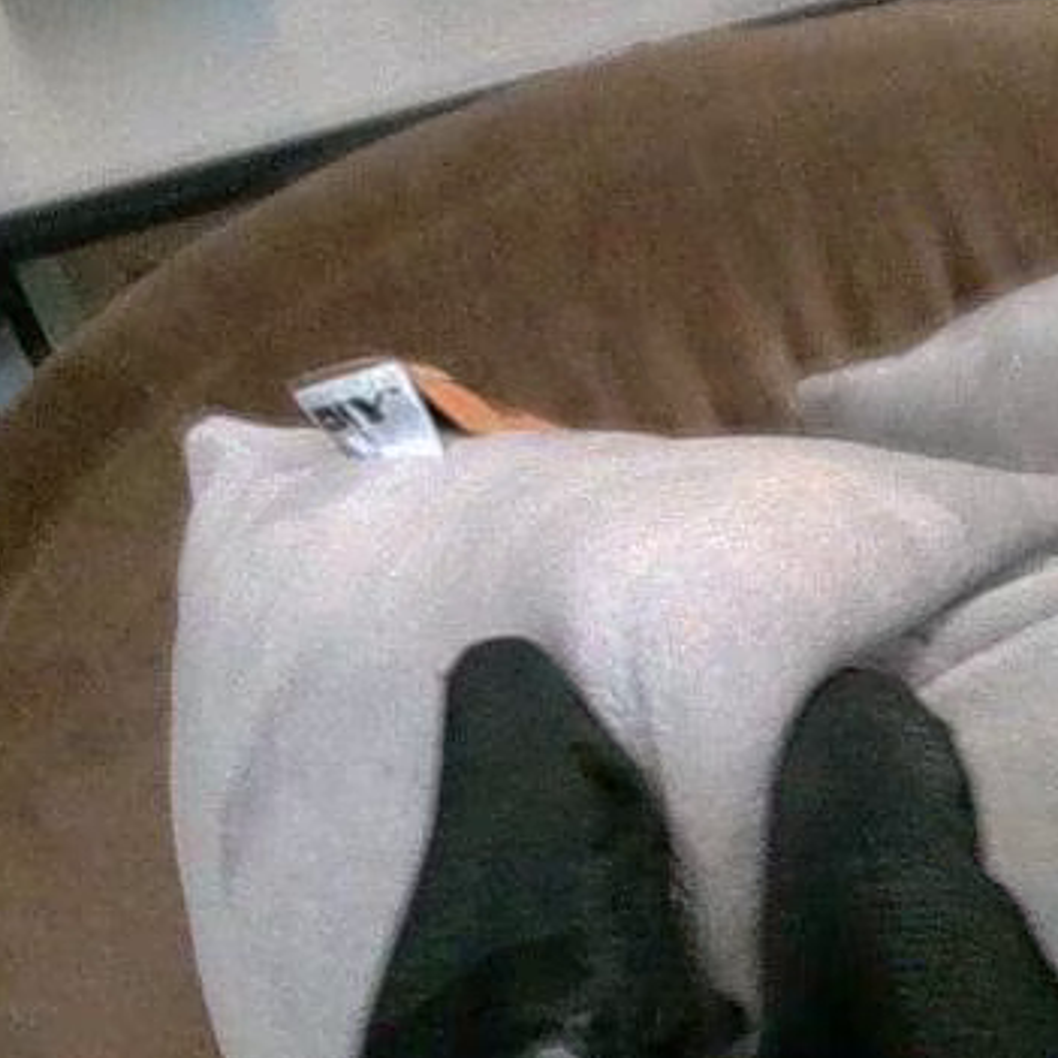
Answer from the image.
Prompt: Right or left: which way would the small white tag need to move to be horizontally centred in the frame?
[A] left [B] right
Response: [B]

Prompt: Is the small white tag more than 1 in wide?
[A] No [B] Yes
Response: [A]

